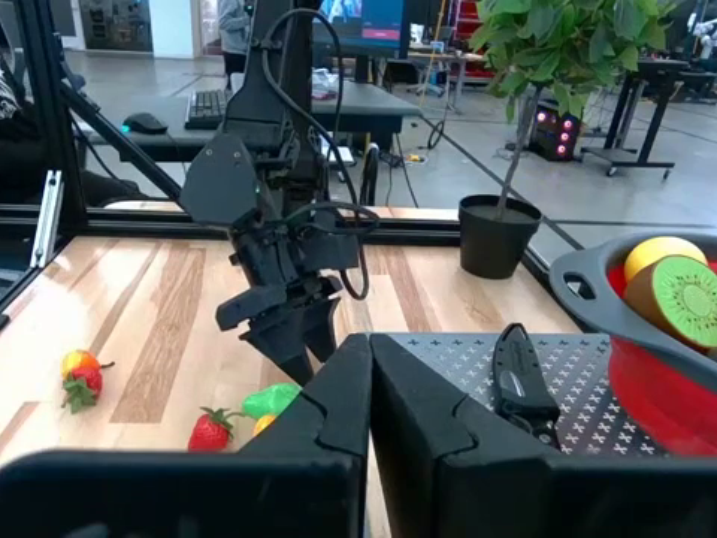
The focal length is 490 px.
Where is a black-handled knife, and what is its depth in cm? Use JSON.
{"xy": [526, 405], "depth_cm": 27.3}
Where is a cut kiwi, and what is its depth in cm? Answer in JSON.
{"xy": [675, 293], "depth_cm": 23.9}
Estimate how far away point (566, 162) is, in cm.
466.5
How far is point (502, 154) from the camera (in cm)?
477.3
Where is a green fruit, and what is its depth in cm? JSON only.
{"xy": [271, 401], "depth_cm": 45.4}
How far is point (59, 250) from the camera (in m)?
0.736
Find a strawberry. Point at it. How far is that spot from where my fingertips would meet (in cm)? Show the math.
Where the fingertips would meet: at (370, 355), depth ≈ 10.9 cm
Strawberry: at (211, 435), depth ≈ 40.7 cm
Ahead = object depth − fingertip depth = 40.7 − 10.9 = 29.8 cm
Right of the fingertips ≈ -10.5 cm
Down from the fingertips ≈ 11.8 cm
Straight-line distance = √(ahead² + right² + down²) = √(29.8² + (-10.5)² + 11.8²) = 33.7 cm
